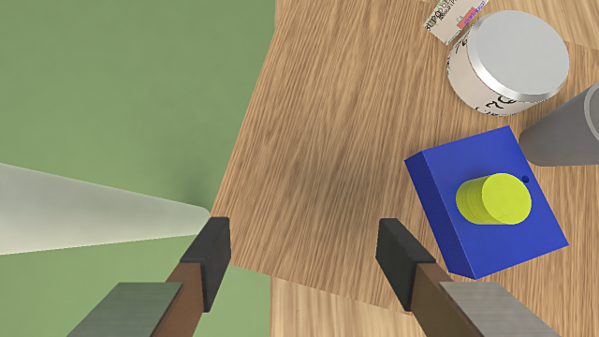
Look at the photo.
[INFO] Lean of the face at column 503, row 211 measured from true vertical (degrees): 90 deg
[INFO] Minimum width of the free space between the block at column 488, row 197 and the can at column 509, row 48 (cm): 2.0 cm
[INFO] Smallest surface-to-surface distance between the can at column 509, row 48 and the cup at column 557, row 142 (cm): 0.9 cm
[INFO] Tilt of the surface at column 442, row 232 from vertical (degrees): 0 deg
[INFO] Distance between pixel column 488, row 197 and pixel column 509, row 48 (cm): 13.3 cm
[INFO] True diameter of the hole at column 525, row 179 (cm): 0.6 cm
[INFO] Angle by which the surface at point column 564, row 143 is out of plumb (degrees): 11 deg
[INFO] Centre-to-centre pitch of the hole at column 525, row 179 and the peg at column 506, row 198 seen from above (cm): 4.2 cm
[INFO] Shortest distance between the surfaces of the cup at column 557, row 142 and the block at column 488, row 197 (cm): 2.3 cm
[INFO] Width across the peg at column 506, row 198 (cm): 3.1 cm
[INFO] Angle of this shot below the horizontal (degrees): 77 deg
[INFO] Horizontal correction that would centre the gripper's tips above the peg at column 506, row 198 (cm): 12.8 cm
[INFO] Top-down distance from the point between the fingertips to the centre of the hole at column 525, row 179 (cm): 17.0 cm
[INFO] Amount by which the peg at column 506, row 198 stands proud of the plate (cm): 2.4 cm
